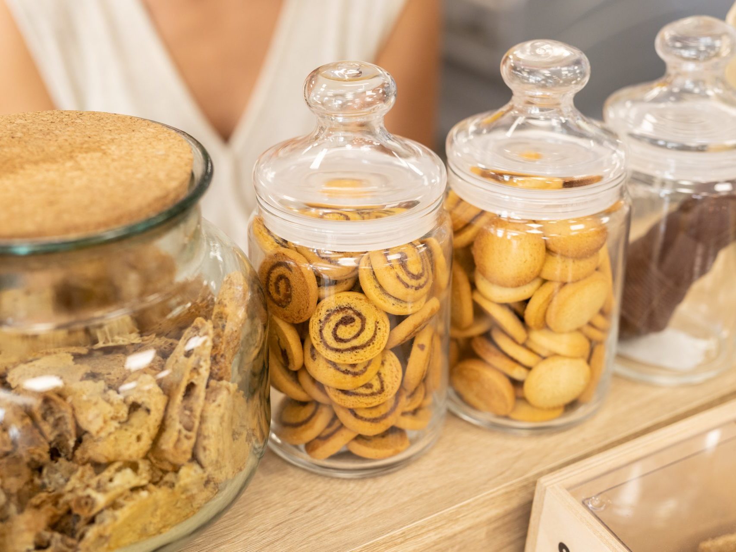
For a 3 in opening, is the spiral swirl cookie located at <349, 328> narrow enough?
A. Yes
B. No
A
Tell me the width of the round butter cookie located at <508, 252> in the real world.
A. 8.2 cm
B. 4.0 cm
B
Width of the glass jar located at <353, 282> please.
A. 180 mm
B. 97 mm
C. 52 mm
B
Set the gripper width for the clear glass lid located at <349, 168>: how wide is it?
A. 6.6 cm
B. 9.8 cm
B
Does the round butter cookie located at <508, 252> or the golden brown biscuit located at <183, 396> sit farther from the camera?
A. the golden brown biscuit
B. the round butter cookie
B
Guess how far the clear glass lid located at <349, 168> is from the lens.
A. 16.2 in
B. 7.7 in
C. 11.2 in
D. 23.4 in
D
